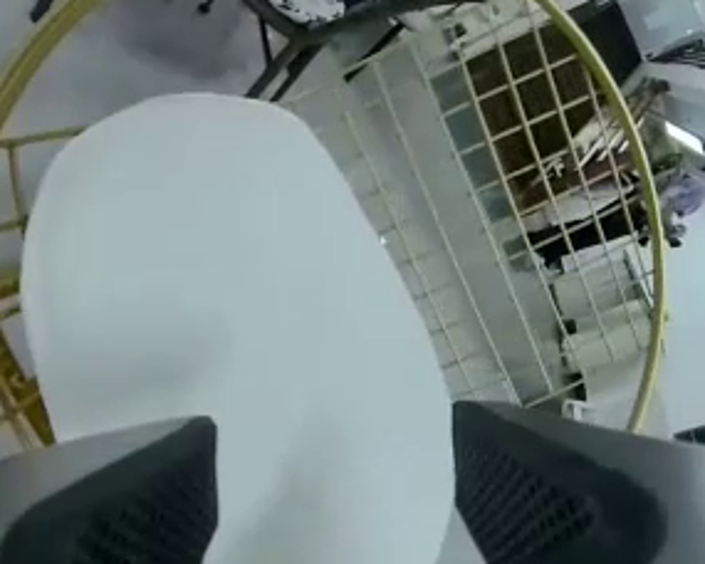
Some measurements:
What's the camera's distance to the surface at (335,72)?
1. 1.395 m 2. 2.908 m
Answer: 1
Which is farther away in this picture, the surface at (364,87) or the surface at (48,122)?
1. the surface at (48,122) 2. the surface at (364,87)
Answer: 2
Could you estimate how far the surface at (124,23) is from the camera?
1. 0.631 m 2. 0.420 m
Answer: 1
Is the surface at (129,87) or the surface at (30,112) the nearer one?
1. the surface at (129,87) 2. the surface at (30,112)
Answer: 2
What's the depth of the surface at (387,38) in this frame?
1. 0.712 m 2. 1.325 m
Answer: 2
